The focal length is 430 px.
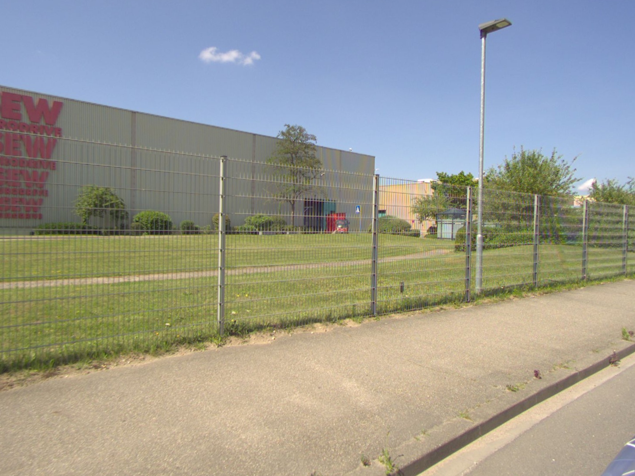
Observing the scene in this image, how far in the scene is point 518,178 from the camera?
2147 cm

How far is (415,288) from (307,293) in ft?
7.19

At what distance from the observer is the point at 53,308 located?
213 inches

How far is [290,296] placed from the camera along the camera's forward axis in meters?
7.26

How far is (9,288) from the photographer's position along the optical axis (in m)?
7.08

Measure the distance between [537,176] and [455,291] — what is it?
17.1 m

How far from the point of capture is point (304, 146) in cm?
5025

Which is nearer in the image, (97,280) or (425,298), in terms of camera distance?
(425,298)

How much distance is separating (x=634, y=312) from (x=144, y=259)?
11944 mm

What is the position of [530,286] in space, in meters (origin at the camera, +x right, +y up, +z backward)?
(4.45, -0.96, -9.30)

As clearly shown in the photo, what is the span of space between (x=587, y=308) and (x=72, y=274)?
409 inches

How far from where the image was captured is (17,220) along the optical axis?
1421 inches

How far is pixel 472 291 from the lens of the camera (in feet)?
26.3

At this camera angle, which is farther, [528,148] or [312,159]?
[312,159]

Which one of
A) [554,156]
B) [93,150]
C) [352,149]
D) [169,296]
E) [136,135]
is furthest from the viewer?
[352,149]

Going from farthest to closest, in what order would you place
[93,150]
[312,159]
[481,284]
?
[312,159] → [93,150] → [481,284]

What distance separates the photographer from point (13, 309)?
17.0 ft

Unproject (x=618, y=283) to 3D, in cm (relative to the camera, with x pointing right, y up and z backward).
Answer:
(735, -107, -1099)

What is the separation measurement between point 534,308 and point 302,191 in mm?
52162

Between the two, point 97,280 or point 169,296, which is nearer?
point 169,296

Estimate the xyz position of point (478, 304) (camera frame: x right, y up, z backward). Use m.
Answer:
(2.84, -1.13, -7.82)

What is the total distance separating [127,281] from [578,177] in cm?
2266

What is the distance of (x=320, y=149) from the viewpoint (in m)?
61.1
